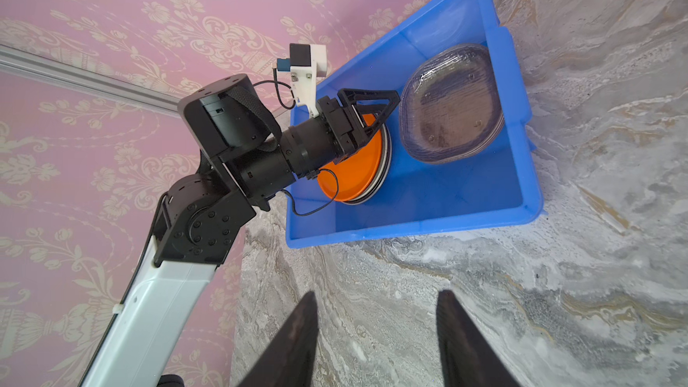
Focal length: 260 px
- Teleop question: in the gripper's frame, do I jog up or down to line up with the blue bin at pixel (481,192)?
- Down
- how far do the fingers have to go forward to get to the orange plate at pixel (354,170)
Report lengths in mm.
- ~304 millimeters
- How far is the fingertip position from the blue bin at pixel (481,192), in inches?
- ~10.2 inches
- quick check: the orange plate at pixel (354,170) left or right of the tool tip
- Left
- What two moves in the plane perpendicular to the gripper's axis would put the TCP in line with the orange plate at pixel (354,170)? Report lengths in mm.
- 29 millimeters left and 121 millimeters down
